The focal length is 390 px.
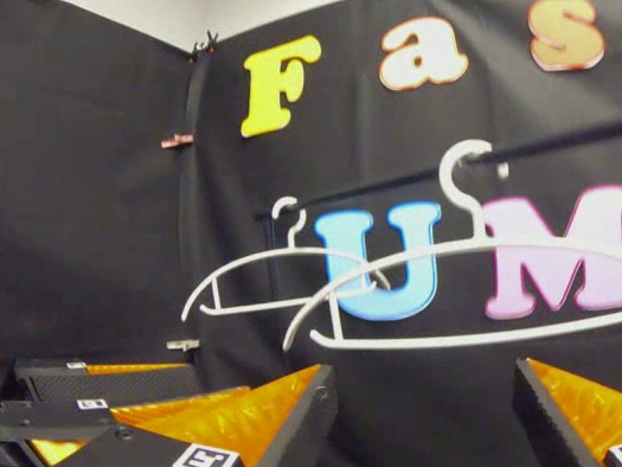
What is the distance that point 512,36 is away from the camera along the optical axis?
0.702 metres

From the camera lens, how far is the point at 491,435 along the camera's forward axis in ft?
2.473

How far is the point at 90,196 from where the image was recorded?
0.966 metres

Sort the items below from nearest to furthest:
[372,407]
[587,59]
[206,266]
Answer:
[587,59], [372,407], [206,266]

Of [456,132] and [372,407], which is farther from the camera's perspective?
[372,407]

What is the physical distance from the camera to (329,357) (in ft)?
3.203

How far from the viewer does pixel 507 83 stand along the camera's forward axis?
711 millimetres

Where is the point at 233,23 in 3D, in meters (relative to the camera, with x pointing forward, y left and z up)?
(1.565, 0.450, 1.118)

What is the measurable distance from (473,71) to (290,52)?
0.548 meters

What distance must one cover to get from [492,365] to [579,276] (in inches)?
12.41

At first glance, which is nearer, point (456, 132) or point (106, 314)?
point (456, 132)

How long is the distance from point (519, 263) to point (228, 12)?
184.5cm

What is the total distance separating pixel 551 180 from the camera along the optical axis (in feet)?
2.163

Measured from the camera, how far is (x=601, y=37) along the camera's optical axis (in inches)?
22.93

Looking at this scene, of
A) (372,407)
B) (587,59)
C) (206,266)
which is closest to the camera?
(587,59)

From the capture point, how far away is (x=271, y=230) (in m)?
1.015

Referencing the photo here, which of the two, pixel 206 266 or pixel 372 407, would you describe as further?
pixel 206 266

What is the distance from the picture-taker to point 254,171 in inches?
41.35

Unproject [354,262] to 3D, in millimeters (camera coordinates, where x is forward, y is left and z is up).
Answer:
(899, -103, -79)

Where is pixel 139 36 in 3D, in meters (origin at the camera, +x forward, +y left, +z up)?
(1.063, 0.661, 0.726)

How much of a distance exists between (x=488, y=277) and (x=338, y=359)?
47.1 cm

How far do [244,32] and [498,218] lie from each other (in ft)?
3.495

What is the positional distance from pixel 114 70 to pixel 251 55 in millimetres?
477
